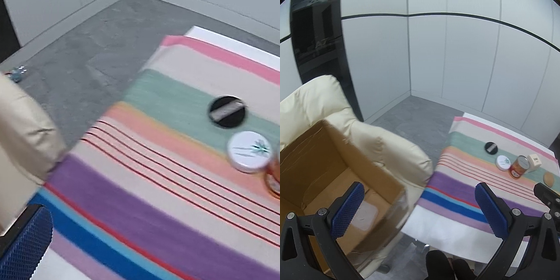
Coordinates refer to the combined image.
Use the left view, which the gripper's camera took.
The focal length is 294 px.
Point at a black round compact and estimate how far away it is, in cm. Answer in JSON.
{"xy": [226, 111], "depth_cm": 40.5}
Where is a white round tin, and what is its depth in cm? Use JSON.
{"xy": [250, 151], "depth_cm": 36.2}
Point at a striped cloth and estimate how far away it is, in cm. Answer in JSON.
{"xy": [171, 218], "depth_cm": 32.4}
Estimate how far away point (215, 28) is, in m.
1.339
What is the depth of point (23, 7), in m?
1.058
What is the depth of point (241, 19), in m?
1.297
